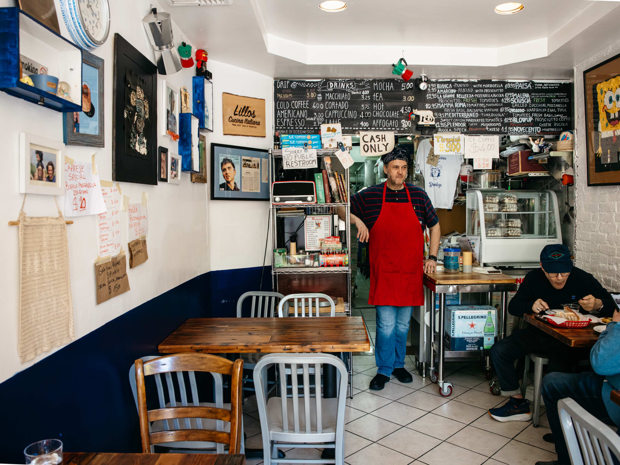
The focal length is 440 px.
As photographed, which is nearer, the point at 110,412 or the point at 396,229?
the point at 110,412

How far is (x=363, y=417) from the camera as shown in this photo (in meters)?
3.27

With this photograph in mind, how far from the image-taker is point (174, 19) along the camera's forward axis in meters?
3.06

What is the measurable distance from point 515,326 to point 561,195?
5.25ft

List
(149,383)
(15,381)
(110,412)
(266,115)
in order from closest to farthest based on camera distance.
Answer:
(15,381), (110,412), (149,383), (266,115)

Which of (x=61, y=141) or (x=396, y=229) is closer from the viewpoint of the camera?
(x=61, y=141)

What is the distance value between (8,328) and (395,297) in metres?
2.93

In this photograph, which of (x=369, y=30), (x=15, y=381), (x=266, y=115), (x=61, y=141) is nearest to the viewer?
(x=15, y=381)

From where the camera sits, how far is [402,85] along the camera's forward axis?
14.3 ft

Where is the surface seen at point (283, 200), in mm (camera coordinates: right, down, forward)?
(-242, -295, 4004)

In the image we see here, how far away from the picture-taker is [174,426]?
6.68 ft

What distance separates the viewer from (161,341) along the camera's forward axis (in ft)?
8.68

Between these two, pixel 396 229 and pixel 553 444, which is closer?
pixel 553 444

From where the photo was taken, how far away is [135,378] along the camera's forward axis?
6.55 ft

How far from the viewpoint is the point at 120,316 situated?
7.11 feet

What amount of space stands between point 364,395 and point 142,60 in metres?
2.97

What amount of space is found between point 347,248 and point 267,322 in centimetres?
146

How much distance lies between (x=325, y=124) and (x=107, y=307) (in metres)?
2.91

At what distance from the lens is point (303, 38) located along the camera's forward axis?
379cm

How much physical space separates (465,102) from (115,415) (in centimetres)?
402

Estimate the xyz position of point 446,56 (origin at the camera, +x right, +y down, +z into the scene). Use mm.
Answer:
(1263, -1622, 4051)

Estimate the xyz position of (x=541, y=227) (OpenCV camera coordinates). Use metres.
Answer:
(2.47, -0.05, 4.68)

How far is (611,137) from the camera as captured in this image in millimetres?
3553
